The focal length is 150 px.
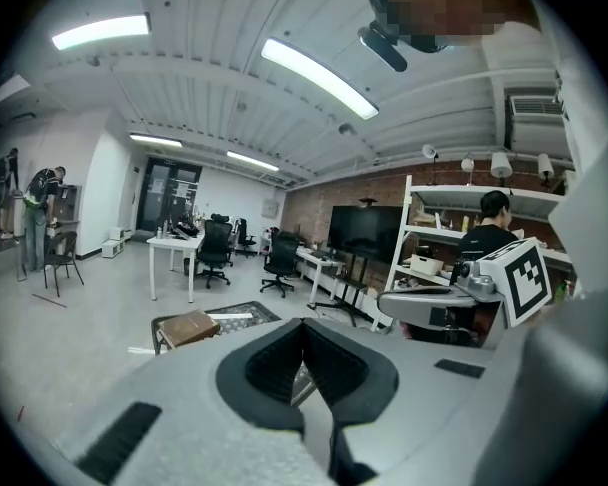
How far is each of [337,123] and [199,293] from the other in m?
3.232

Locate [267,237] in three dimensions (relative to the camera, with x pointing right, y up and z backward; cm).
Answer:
(-116.2, 17.7, -471.8)

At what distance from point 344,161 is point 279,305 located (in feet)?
10.524

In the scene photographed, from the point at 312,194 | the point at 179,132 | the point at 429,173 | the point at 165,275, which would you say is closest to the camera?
the point at 429,173

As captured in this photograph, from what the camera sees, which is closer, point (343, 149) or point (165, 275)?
point (165, 275)

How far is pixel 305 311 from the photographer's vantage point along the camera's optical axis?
2161 mm

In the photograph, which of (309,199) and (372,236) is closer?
(372,236)

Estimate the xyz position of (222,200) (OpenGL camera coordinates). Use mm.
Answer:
(-2699, 1425, -4556)

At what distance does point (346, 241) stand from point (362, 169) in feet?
4.893

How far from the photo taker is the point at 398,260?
1459mm

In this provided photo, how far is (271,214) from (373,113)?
4.698 meters

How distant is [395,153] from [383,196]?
35.57 inches

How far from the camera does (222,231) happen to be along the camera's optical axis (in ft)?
8.389

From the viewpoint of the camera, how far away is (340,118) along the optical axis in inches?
71.65

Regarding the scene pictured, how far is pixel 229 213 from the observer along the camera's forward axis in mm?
4727

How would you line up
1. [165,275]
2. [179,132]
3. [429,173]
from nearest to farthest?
[429,173] < [165,275] < [179,132]

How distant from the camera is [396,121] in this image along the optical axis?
1.544 metres

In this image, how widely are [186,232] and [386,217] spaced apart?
2963 mm

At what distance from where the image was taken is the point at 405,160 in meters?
1.868

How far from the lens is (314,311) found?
2217 millimetres

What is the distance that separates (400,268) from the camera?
4.559 ft

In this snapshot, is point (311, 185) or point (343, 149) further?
point (311, 185)

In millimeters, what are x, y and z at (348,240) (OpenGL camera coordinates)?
(659, 38, -2189)
